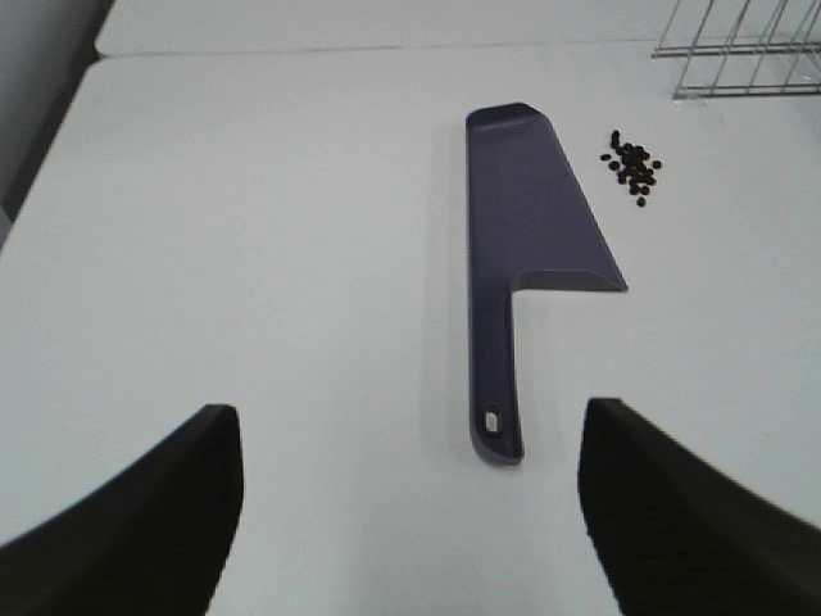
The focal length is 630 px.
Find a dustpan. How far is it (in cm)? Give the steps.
Location: (525, 231)
Edges: (468, 284), (625, 282)
Size in the image = √((625 - 468)² + (284 - 282)²) = 157 px
True size ≈ 10.8 cm
Depth = focal length · true size / size in the image = 630 · 10.8 / 157 = 43.3 cm
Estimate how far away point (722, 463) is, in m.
0.36
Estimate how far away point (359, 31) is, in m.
0.64
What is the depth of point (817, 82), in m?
0.58
